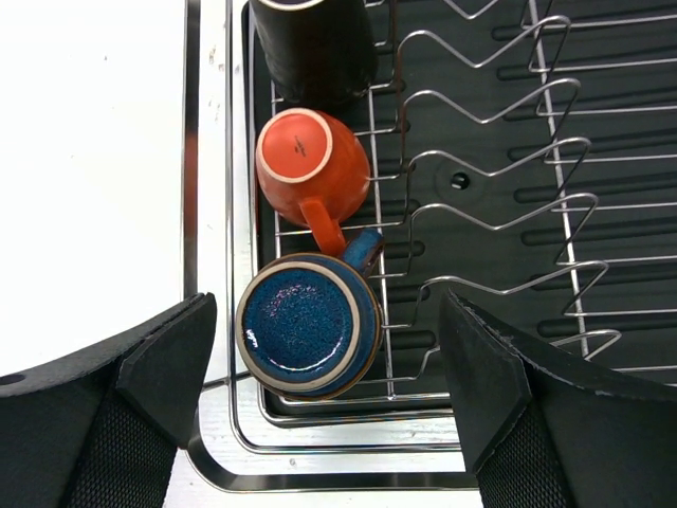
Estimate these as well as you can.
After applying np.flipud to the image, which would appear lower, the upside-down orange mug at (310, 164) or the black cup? The black cup
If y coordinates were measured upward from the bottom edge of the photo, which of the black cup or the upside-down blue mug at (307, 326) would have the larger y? The black cup
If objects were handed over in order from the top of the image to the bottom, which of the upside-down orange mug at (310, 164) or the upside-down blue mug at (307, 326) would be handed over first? The upside-down orange mug
